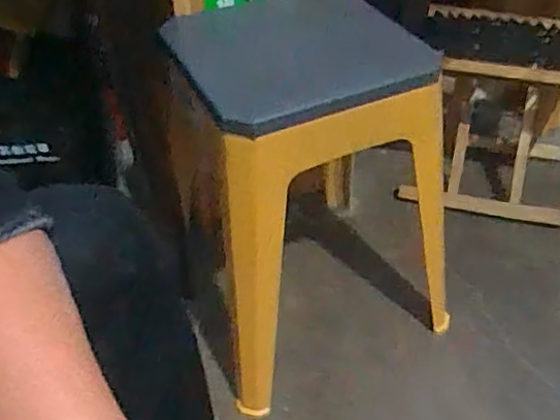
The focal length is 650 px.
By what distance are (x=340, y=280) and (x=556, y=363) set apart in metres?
0.368

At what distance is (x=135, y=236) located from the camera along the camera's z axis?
3.132 feet

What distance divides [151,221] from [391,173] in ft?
1.937

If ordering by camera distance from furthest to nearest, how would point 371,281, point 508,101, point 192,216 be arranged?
point 508,101
point 371,281
point 192,216

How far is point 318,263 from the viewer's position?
1154mm

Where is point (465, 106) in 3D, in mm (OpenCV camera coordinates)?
(417, -231, 1421)

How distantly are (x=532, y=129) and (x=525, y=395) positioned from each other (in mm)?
539

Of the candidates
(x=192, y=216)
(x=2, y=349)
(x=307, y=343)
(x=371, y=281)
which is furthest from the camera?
(x=371, y=281)

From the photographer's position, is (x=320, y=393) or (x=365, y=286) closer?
(x=320, y=393)

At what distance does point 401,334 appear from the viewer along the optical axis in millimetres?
1037

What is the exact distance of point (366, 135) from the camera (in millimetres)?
756

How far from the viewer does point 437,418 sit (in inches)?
36.49

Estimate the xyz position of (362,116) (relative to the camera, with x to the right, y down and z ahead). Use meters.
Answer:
(0.094, -0.107, 0.727)

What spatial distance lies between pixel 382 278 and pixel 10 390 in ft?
2.827

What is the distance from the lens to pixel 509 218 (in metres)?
1.223

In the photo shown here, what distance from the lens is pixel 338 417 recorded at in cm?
93.6

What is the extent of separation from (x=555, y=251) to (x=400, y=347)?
36.5 cm

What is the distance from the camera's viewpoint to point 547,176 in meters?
1.339

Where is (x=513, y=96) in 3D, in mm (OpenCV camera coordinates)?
(498, -242, 1347)

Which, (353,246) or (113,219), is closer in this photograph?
(113,219)

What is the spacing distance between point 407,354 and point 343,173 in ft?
1.117

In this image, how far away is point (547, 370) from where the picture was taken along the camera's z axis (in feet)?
3.193

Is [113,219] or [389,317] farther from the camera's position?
[389,317]
